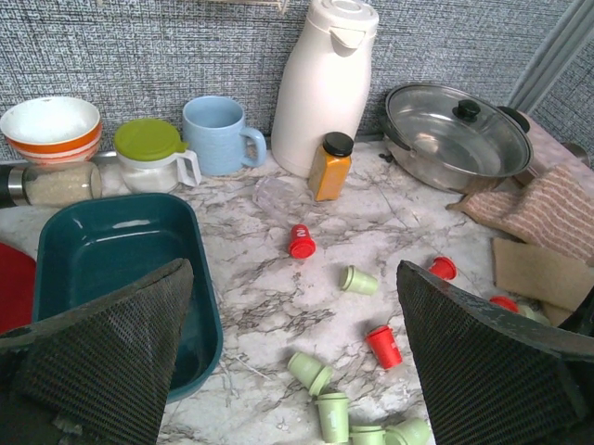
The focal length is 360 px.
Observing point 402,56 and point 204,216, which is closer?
point 204,216

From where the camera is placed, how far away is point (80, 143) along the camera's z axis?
47.2 centimetres

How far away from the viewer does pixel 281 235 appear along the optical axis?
524 millimetres

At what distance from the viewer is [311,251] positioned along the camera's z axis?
491mm

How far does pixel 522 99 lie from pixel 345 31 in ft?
1.967

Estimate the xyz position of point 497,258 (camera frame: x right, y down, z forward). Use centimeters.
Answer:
(31.0, 5.3, 55.6)

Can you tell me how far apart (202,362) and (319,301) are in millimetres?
160

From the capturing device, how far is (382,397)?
15.93 inches

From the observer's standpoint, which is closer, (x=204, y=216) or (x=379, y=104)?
(x=204, y=216)

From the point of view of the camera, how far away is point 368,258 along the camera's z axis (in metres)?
0.526

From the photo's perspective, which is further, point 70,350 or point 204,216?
point 204,216

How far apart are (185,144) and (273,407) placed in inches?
13.52

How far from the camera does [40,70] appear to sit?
0.490 meters

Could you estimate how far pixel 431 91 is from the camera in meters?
0.718

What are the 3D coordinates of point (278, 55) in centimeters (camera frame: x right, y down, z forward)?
(-2.9, -27.7, 59.3)

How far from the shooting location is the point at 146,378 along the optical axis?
4.26 inches

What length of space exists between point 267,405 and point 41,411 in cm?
34.8

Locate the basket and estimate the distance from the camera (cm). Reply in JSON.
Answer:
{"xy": [112, 251], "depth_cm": 45.2}
